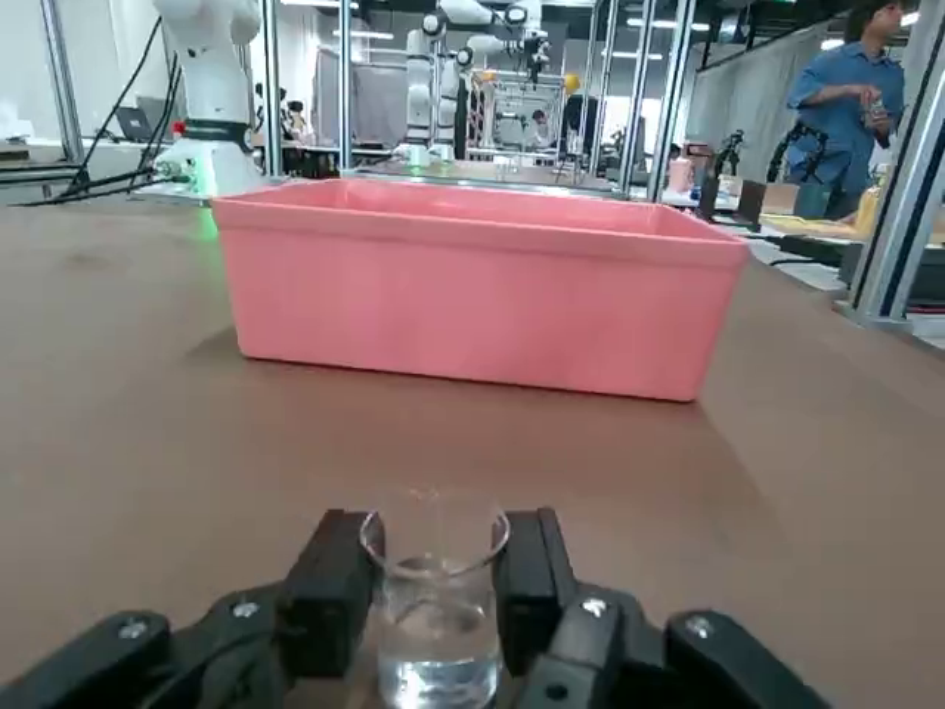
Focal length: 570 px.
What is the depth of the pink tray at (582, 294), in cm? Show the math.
True size ≈ 29.9 cm
Opposite edges: (224, 258), (725, 308)
Apparent size = √((725 - 224)² + (308 - 258)²) = 503 px
Distance = focal length · true size / apparent size = 570 · 29.9 / 503 = 33.9 cm
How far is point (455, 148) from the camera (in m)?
4.117
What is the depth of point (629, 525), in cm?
23.6
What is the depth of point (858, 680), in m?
0.172
